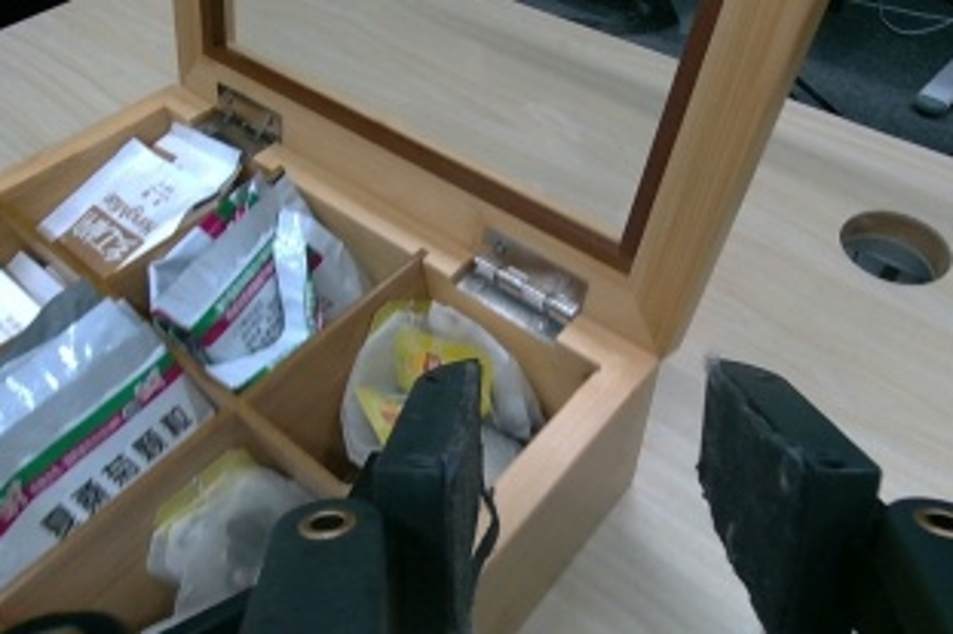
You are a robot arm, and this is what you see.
Q: Considering only width, is the small metal hinge near <516, 280> too wide to pass between fingers opened to 0.81 centimeters?
A: yes
Q: what's the camera-frame offset from the small metal hinge near <516, 280> to the lid near <596, 139> (left/right, up/down, forward/back)?
A: 3.9 centimeters right / 9.8 centimeters up / 16.5 centimeters forward
